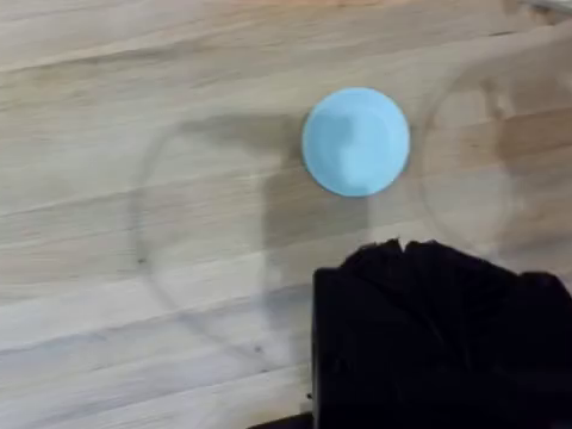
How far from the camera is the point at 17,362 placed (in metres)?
0.47

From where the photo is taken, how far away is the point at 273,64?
45.5 centimetres

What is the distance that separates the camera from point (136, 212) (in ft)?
1.52

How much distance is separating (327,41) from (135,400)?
44.1 centimetres

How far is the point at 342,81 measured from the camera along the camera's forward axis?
0.46 meters

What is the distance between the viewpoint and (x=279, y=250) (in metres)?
0.48

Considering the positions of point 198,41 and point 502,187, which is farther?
point 502,187

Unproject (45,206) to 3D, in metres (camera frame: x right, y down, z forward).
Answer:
(-0.246, -0.008, 0.457)

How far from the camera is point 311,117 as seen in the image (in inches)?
17.93

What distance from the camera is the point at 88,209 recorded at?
0.46 meters

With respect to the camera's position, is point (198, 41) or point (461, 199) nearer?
point (198, 41)

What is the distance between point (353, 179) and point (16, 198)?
349 millimetres

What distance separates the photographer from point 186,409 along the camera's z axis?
488mm

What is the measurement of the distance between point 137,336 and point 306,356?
18.7 centimetres

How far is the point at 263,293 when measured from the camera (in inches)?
18.90

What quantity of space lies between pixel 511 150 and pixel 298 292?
0.29m

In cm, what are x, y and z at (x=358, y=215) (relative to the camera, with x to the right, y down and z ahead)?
(8.0, 0.1, 47.7)

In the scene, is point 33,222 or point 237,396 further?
point 237,396

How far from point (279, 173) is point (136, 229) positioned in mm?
162

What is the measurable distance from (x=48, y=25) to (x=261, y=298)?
350 mm

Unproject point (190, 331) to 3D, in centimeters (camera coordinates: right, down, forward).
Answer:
(-10.5, 12.9, 47.9)
